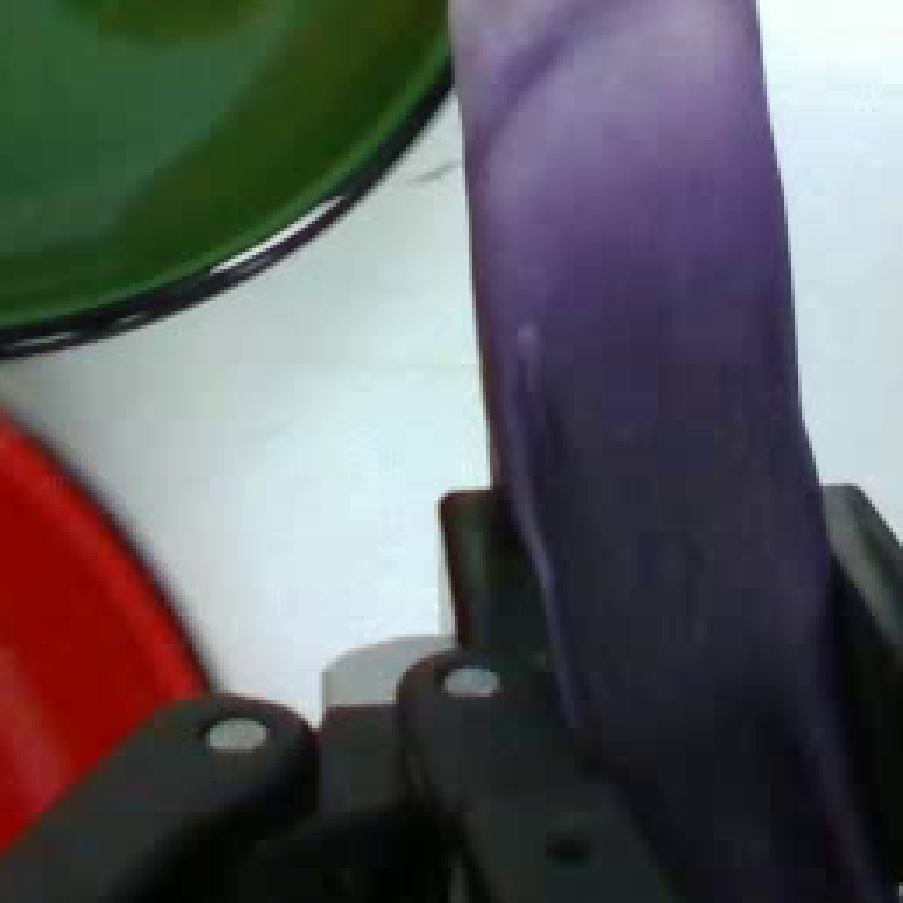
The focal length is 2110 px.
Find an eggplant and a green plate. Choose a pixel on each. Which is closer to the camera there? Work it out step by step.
Eggplant: pixel (628, 232), depth ≈ 17.3 cm
Green plate: pixel (106, 145), depth ≈ 39.8 cm
Compare the depths: 17.3 < 39.8
Closer: eggplant
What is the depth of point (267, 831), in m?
0.140
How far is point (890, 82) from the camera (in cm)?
43.1
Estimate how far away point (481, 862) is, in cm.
12.0
